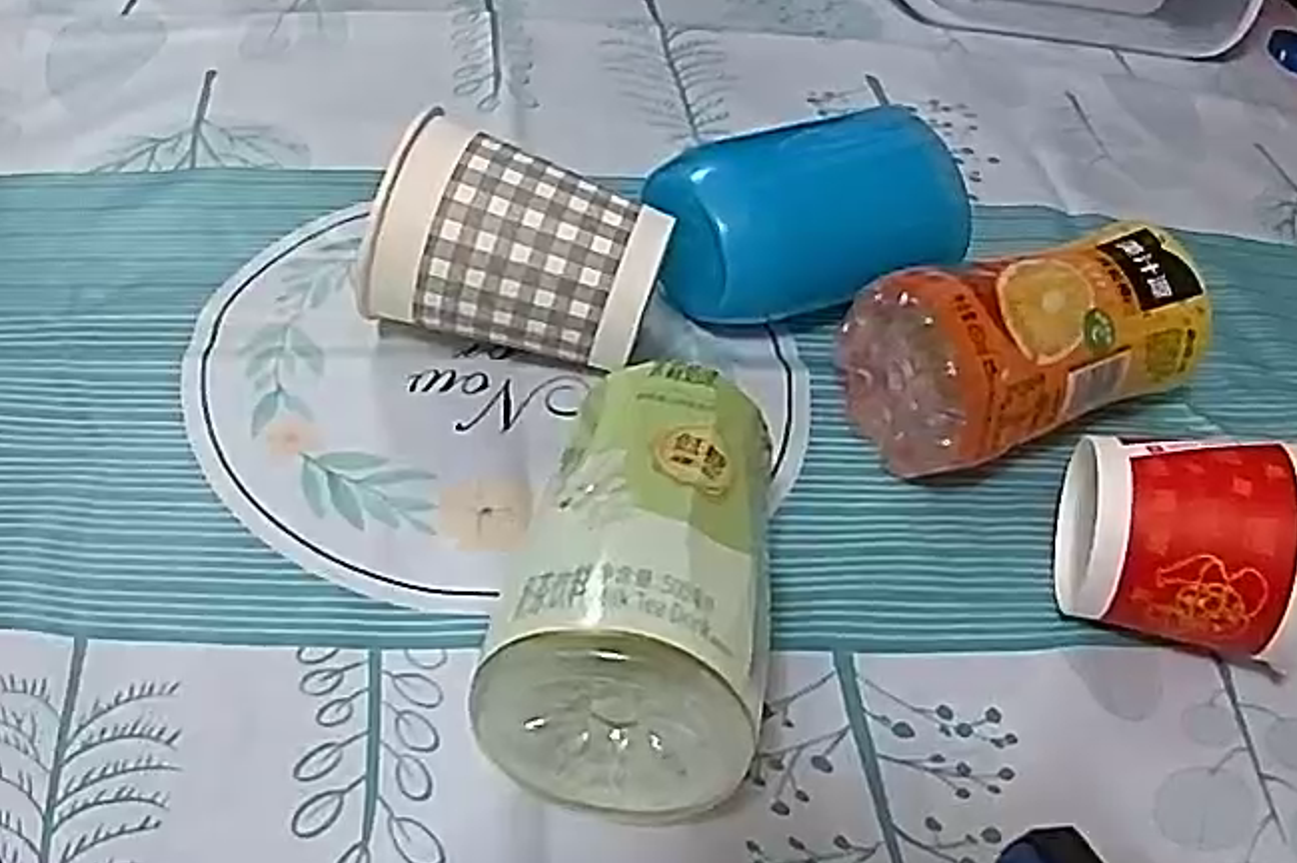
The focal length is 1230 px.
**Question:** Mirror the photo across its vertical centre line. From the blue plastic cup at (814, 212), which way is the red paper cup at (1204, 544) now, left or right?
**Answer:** left

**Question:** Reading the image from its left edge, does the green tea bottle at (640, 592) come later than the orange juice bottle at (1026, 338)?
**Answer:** no

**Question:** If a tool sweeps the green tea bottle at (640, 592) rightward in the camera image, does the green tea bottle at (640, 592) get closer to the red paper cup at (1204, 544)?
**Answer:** yes

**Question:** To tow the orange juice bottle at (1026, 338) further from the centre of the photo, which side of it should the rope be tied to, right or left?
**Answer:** right

